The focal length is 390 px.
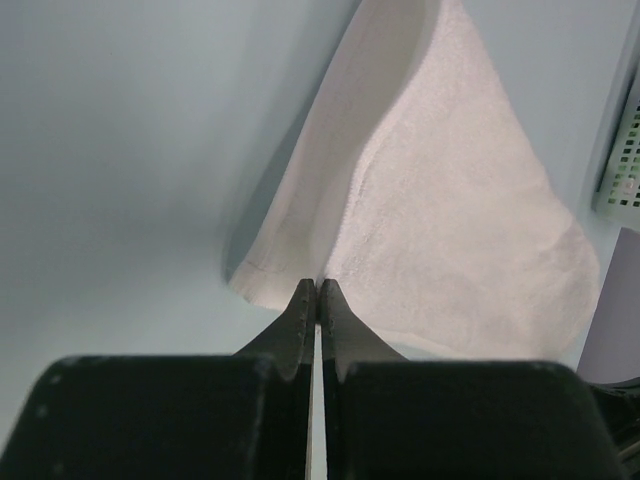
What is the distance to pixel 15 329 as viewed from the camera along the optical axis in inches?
4.75

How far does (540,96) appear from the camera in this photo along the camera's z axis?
1.080ft

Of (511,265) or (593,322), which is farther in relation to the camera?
(593,322)

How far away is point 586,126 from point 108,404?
0.519 metres

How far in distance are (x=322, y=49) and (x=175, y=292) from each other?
0.120 meters

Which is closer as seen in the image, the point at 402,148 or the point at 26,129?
the point at 26,129

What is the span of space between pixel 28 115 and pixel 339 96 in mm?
118

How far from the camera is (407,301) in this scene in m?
0.251

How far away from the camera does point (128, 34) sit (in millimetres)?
121

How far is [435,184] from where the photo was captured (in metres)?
0.242

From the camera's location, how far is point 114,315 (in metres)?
0.140

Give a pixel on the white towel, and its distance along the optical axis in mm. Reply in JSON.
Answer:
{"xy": [450, 230], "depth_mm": 265}

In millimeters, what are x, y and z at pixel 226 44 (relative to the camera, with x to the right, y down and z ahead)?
(-35, -72, 142)

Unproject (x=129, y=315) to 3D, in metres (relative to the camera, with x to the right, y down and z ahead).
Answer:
(-0.072, 0.027, 0.144)

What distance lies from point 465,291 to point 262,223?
19.3cm

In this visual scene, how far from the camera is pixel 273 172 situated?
168 mm

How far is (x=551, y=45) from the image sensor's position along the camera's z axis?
1.050 ft
